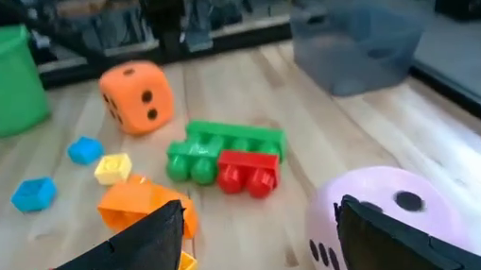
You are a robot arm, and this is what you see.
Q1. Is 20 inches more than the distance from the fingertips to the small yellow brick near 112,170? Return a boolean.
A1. true

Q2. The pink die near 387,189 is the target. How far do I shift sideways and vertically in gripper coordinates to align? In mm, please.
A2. 90 right, 32 down

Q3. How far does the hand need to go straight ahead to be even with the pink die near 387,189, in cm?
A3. 8.9

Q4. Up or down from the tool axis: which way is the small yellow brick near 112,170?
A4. down

